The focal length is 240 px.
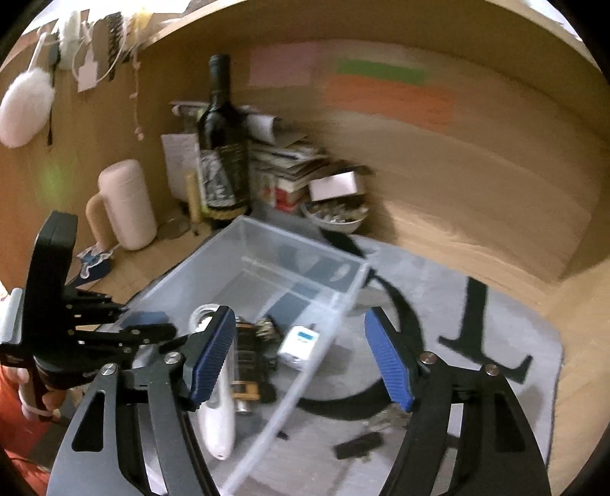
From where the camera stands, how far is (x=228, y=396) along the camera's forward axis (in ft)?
0.557

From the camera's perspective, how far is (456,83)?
21.4 cm

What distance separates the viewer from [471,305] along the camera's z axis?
0.270 m

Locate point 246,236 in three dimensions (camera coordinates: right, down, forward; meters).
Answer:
(-0.066, -0.021, 0.290)

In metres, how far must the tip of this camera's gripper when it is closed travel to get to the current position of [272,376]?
0.117

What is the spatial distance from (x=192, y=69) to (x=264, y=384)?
0.540 metres

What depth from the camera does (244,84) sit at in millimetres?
396

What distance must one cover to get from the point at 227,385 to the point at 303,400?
0.233 feet

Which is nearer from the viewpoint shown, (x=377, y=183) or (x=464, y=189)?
(x=464, y=189)

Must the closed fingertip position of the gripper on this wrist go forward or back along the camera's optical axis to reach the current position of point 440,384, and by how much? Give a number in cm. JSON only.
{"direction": "back", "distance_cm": 7.0}

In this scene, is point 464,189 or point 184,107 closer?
point 464,189

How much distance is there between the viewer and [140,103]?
281 millimetres

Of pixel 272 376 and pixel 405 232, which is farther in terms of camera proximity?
pixel 405 232

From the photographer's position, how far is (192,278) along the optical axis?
232mm

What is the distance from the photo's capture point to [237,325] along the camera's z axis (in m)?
0.217

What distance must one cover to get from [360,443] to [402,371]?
0.148 m

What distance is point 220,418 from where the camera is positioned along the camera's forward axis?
0.154 meters

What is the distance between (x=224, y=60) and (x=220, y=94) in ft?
0.163

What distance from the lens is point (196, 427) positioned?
0.512 ft

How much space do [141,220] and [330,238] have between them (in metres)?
0.318

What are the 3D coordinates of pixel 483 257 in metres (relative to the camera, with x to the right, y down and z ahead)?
(0.325, 0.008, 0.323)

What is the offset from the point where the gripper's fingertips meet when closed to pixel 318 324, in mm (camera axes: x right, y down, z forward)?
(20, 43, 128)

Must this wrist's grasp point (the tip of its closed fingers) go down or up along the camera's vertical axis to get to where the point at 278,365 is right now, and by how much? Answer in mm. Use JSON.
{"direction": "down", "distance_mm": 76}

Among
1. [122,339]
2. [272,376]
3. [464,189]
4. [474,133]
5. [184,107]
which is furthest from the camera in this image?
[184,107]

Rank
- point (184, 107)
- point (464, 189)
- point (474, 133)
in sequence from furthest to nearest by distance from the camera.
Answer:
point (184, 107), point (464, 189), point (474, 133)

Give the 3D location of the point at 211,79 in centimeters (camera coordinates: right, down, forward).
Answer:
(-11.5, -22.8, 23.1)

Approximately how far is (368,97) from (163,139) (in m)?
0.372
